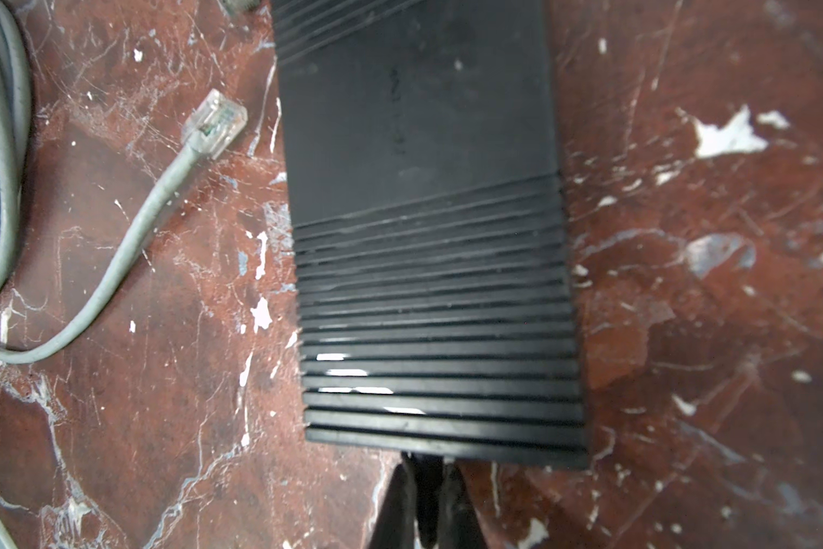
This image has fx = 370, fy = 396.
**If the arm must stay on the far side of the switch at <422, 140> from the plug at <214, 123>, which side of the switch at <422, 140> should it be on, left or right?**
right

**If the picture were mirrored horizontally, on which side of the plug at <214, 123> would the switch at <422, 140> show up, left or right?**
left

**Suppose a laser rangefinder on the camera measures both. Which reflection returns sooner, the plug at <214, 123> or the switch at <422, 140>?**
the switch

